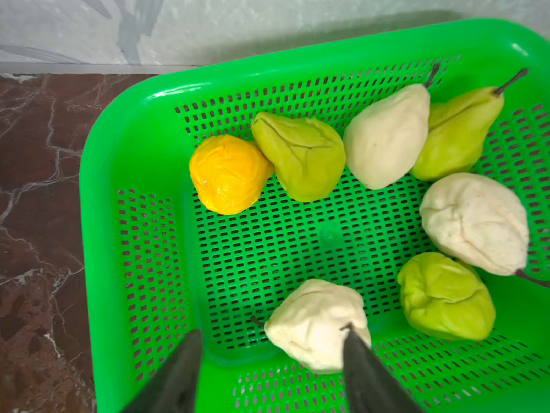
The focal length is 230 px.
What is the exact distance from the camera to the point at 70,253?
24.4 centimetres

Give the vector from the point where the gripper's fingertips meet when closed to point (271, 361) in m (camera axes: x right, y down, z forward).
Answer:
(-0.002, 0.089, 0.128)

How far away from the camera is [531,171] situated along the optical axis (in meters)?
0.204

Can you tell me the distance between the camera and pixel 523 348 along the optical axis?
18.9 cm

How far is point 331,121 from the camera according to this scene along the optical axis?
237mm

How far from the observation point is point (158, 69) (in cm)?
28.5

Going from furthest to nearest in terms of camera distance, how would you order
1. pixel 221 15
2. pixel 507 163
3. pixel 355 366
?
1. pixel 221 15
2. pixel 507 163
3. pixel 355 366

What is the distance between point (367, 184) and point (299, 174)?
69 millimetres

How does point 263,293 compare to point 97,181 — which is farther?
point 263,293

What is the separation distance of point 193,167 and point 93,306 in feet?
0.376

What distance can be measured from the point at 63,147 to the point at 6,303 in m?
0.164

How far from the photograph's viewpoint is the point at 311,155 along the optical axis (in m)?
0.195

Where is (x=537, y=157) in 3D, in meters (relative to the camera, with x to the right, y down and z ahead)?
(0.219, -0.038, 0.199)

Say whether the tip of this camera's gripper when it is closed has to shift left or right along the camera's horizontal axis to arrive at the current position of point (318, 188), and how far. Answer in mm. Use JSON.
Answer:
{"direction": "right", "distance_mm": 39}

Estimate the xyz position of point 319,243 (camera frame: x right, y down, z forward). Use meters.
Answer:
(0.047, 0.038, 0.249)

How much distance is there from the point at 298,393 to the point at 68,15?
1.352ft

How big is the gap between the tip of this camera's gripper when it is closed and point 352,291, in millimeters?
122

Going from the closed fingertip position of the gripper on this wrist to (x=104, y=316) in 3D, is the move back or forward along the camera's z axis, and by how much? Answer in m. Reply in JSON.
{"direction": "forward", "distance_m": 0.052}

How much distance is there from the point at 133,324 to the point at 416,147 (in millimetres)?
256

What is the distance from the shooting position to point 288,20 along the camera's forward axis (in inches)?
9.92

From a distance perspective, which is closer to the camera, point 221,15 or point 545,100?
point 545,100

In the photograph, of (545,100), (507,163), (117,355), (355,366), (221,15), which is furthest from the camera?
(221,15)

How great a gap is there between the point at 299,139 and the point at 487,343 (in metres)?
0.228

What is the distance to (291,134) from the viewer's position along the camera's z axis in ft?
0.646

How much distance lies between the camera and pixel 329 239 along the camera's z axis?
250 millimetres

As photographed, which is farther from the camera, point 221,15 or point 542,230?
point 221,15

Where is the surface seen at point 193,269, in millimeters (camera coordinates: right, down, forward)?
(-85, 61, 237)
